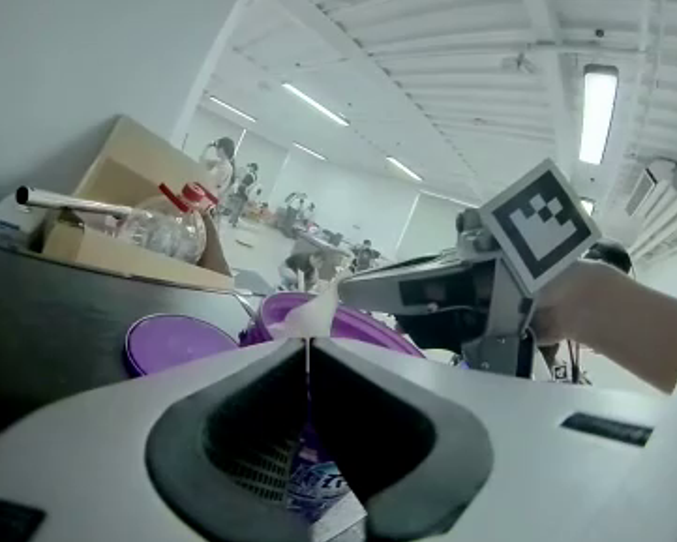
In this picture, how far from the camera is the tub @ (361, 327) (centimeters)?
Its depth is about 32.3 cm.
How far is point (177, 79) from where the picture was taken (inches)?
38.2 in, roughly.
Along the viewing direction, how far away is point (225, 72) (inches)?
Point (225, 72) sits about 135.3 in away.
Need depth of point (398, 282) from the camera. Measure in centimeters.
21.2 cm or so.
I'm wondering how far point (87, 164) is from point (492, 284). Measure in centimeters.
About 144.2 cm, straight-line.
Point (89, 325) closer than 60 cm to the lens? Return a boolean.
True
